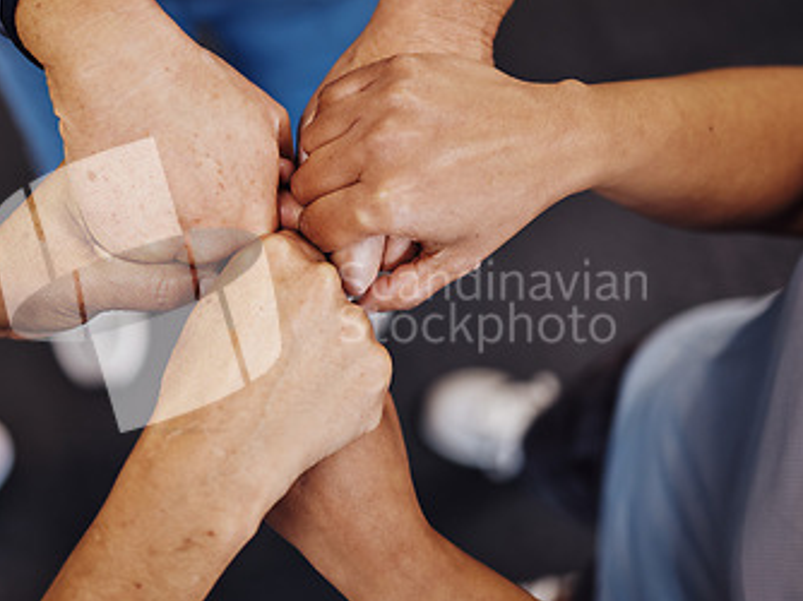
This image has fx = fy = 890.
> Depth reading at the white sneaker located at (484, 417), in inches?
Close to 39.0 inches.
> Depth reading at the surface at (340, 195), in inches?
Close to 19.8 inches.
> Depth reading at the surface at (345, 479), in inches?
Close to 19.6 inches.
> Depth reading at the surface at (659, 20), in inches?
Close to 46.9 inches.
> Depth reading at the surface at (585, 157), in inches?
Close to 20.6 inches.
